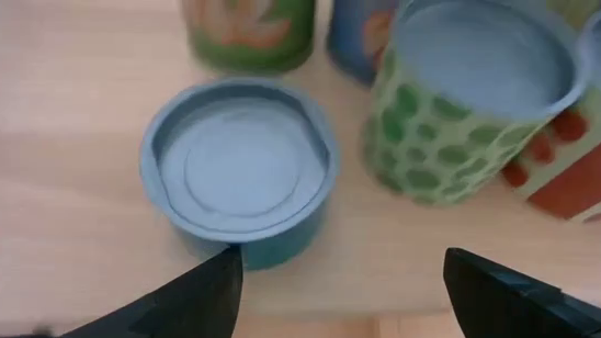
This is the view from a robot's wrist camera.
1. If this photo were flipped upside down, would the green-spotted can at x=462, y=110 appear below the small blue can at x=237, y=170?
yes
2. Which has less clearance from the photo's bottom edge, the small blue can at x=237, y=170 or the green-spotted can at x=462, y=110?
the small blue can
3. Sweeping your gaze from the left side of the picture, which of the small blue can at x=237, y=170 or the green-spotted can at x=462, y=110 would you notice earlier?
the small blue can
